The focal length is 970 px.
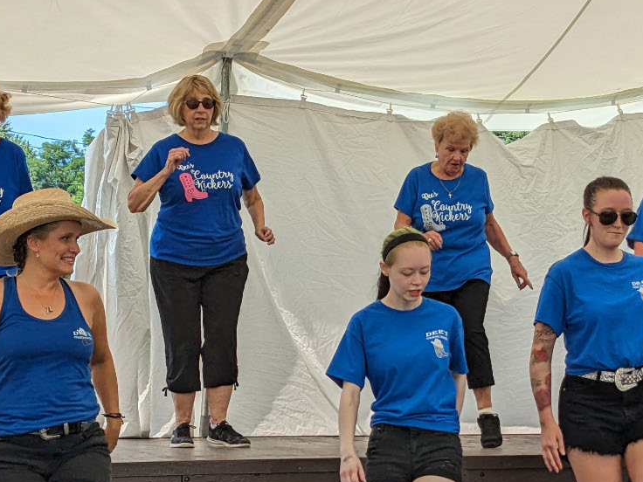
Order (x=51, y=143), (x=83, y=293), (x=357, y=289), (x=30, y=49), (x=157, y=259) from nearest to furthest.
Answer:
1. (x=83, y=293)
2. (x=157, y=259)
3. (x=30, y=49)
4. (x=357, y=289)
5. (x=51, y=143)

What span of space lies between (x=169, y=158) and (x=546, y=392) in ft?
5.92

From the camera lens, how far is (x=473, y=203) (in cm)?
458

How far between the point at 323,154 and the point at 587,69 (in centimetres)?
181

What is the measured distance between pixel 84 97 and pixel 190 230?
6.01 feet

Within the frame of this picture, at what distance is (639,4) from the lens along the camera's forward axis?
225 inches

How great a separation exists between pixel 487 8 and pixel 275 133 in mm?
1458

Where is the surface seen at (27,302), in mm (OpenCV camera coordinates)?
(-879, 184, 2854)

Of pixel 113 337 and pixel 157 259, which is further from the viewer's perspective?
pixel 113 337

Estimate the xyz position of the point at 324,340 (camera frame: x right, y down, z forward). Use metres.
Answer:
(0.02, 0.62, 5.98)

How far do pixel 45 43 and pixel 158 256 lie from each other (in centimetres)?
158

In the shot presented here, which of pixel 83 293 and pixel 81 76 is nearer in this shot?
pixel 83 293

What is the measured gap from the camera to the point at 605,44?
19.9ft

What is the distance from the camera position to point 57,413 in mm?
2801

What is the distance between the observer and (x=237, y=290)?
437 centimetres

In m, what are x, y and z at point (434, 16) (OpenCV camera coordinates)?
(0.63, -1.26, 5.49)

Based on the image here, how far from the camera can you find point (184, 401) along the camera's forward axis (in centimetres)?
435

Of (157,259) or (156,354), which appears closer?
(157,259)

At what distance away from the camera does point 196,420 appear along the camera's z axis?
567 centimetres

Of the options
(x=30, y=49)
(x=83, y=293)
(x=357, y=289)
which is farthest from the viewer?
(x=357, y=289)

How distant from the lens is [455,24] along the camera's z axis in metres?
5.62

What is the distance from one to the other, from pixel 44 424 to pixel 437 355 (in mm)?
1339

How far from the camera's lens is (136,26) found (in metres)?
5.11
